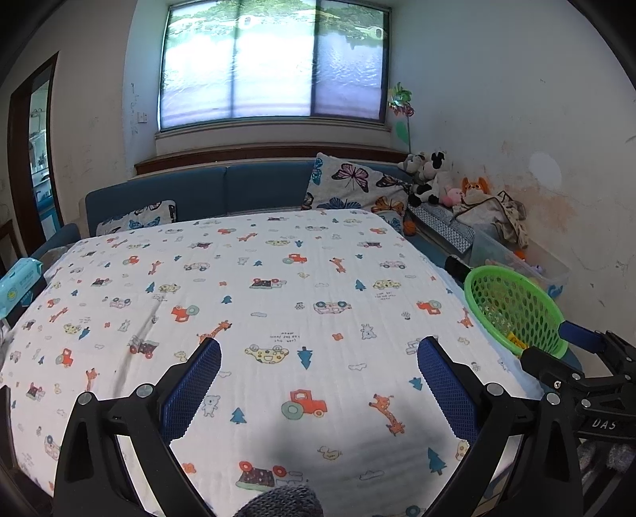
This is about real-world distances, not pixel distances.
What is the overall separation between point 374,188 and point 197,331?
1221 millimetres

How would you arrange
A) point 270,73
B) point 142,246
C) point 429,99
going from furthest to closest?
point 270,73 → point 429,99 → point 142,246

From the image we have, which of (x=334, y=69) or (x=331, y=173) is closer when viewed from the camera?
(x=331, y=173)

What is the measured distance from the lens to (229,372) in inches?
9.61

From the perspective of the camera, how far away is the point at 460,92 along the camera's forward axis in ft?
3.25

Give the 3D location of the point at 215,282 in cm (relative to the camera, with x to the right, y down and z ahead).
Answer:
(-16.9, 1.9, 38.1)

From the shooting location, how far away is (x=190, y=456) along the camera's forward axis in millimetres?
154

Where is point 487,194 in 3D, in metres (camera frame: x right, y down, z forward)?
(0.885, -0.396, 1.006)

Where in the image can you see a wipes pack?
(20,280)

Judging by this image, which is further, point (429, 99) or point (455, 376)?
point (429, 99)

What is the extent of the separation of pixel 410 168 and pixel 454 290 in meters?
1.23

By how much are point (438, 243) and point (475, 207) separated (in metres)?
0.29

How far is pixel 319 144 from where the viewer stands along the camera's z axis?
1.64 m

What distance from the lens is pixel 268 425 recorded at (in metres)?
0.20

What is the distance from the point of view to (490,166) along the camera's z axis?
96.2 cm

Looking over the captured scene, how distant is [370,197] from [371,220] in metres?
0.70

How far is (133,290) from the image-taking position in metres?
0.35

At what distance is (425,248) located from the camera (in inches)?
47.42
